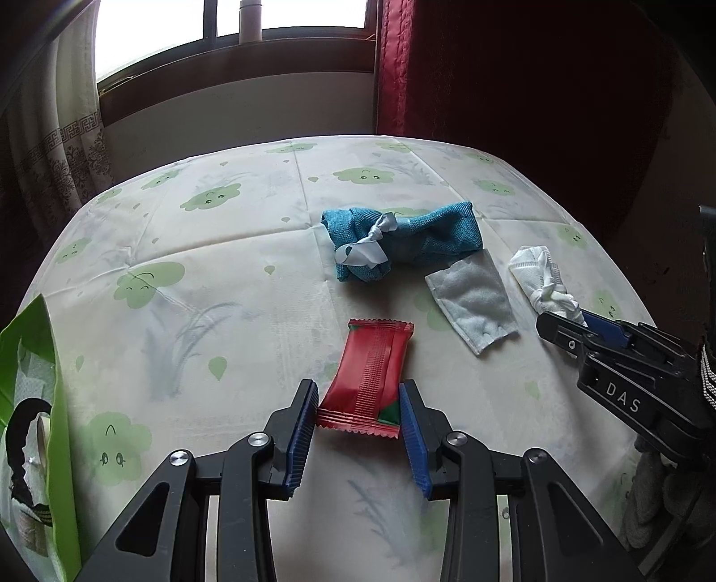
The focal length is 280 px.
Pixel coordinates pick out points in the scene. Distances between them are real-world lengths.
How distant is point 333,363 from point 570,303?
172 millimetres

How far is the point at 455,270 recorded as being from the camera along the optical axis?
0.17m

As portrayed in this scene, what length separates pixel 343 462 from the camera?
0.370ft

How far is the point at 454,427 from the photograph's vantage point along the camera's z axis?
126mm

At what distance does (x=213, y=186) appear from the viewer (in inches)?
9.84

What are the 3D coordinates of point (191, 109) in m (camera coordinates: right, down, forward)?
(-0.449, -0.553, 0.478)

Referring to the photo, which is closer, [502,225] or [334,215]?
[334,215]

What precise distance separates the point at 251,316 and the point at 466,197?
0.839 feet

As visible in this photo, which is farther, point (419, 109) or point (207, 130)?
point (207, 130)

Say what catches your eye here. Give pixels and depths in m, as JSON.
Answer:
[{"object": "red snack packet", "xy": [364, 381], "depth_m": 0.121}]

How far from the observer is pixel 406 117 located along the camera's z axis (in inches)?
18.59

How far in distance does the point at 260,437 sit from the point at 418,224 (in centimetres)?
14.8

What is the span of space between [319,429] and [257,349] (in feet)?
0.18

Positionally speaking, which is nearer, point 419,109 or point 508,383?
point 508,383

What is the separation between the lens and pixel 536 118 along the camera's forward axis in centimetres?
46.5

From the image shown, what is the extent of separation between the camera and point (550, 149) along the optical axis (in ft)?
1.75

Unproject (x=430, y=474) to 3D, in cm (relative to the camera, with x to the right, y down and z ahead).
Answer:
(2.0, 4.5, 6.7)

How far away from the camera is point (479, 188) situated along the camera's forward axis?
0.29m
